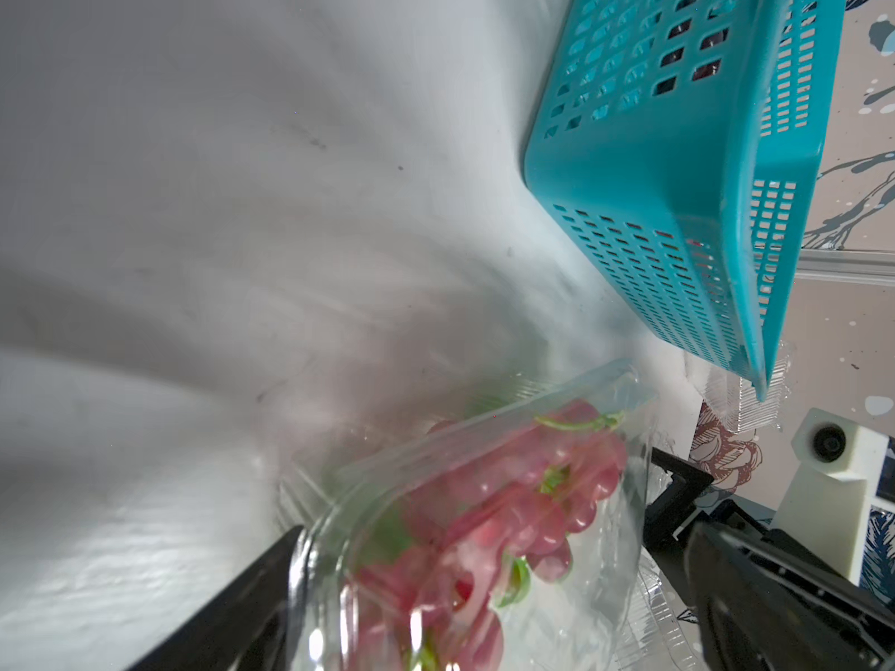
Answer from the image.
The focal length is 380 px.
(1) How should the jaws travel relative to themselves to get to the teal basket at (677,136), in mm?
Solution: 56 mm right, 85 mm up, 68 mm forward
